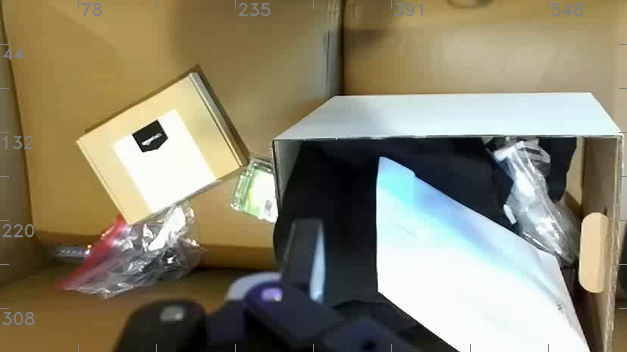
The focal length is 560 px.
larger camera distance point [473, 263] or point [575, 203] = Point [575, 203].
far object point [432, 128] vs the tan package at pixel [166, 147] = The tan package at pixel [166, 147].
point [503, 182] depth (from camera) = 73.0 cm.
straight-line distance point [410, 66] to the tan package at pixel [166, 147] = 41.1 cm.
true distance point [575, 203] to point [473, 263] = 30.6 cm.
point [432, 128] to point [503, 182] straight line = 16.7 cm.
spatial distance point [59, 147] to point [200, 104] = 29.7 cm.
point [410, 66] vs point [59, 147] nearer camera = Point [410, 66].
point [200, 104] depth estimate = 90.2 cm.
